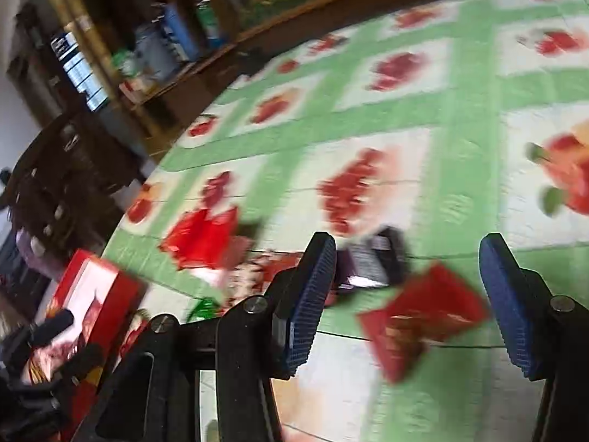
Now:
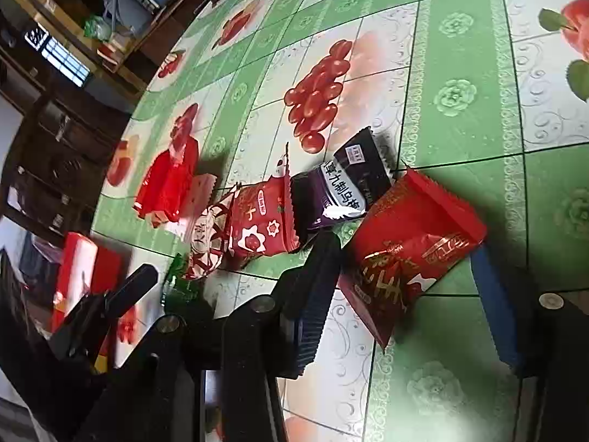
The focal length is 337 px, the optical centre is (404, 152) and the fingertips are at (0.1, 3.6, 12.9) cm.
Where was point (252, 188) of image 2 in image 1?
[287, 256]
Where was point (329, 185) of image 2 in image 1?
[355, 261]
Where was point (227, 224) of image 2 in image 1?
[262, 279]
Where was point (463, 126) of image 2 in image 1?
[459, 230]
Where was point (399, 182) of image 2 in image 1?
[411, 266]
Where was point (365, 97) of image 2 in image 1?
[387, 200]
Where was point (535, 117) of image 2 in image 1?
[512, 227]
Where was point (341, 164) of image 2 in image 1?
[368, 250]
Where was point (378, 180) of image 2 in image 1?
[395, 263]
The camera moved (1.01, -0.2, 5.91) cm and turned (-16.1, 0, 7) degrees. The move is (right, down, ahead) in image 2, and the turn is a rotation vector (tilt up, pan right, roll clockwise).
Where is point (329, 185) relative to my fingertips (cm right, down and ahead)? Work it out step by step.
Match in image 1: (355, 261)
Lens distortion: small
Without the rotation = (355, 261) rotated by (16.1, 0, -7) degrees = (365, 168)
Parallax in x = 365 - 329 = 36 px
Pixels from centre = 365 - 404 = -39 px
Depth = (focal length * move right - pixels from centre * move ahead) / parallax = (337 * 1.01 - (-39) * 5.91) / 36 = (340.37 - (-230.49)) / 36 = 570.86 / 36 = 15.9 cm
Right of the camera = (x - centre x) * depth / focal length = (329 - 404) * 15.9 / 337 = -3.5 cm
Down from the camera = (y - centre y) * depth / focal length = (185 - 152) * 15.9 / 337 = 1.6 cm
Offset = (right, down, depth) - fingertips = (-3.5, 1.6, 15.9) - (0.1, 3.6, 12.9) = (-3.6, -2.0, 3.0) cm
Between the fingers? no
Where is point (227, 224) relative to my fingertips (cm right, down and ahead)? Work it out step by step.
Match in image 1: (262, 279)
Lens distortion: too large to triangulate
Depth: about 17.6 cm
Right of the camera: about -10.5 cm
Down from the camera: about 4.3 cm
Offset = (right, down, depth) - fingertips = (-10.5, 4.3, 17.6) - (0.1, 3.6, 12.9) = (-10.6, 0.7, 4.7) cm
Between the fingers? no
